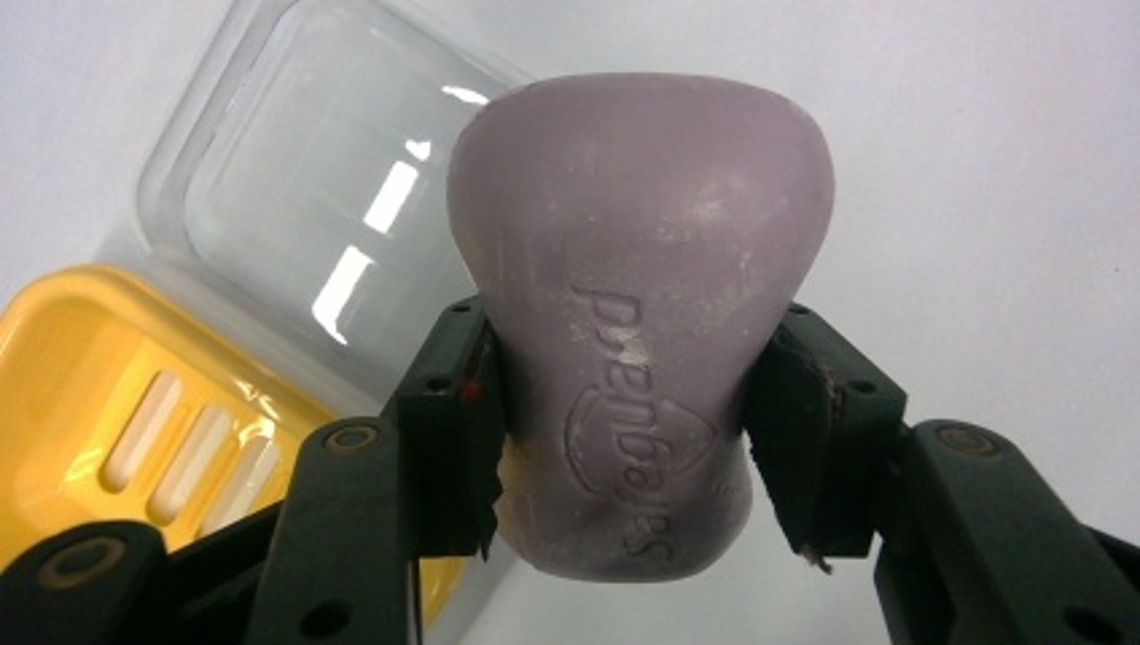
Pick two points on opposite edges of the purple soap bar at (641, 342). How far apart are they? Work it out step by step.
True size ≈ 7.3 cm
Edge pixels: (641, 76), (641, 579)
Size in the image = 579 − 76 = 503 px
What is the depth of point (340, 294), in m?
0.174
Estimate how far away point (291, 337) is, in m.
0.175
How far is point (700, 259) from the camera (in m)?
0.066
